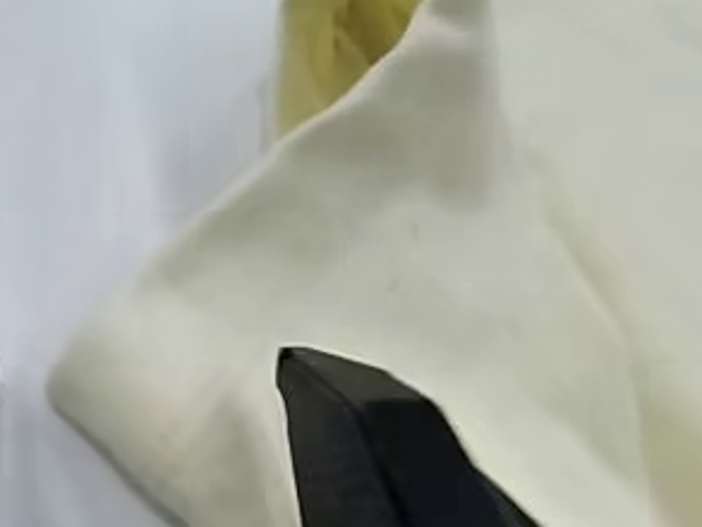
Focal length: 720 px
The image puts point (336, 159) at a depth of 12.3 cm.
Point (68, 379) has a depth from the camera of 9.9 cm.
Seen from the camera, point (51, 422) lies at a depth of 9.8 cm.
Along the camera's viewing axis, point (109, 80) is 14.9 cm out.
